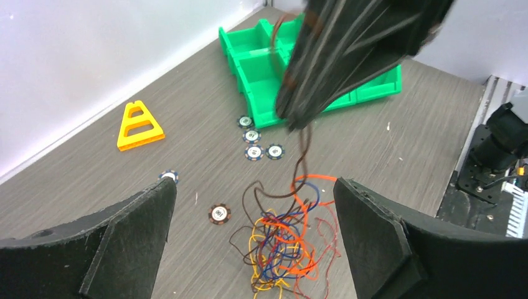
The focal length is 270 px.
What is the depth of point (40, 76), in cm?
51.6
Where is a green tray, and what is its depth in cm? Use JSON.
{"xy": [245, 43], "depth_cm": 78.4}
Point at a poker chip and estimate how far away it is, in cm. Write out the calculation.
Pixel: (218, 213)
Opposite edges: (208, 214), (230, 214)
Span in pixels = 230 - 208 = 22 px
Real span ≈ 4.1 cm
Distance from the camera = focal length · real span / span in pixels = 270 · 4.1 / 22 = 50.3 cm
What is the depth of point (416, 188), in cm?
52.1
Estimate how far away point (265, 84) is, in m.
0.690
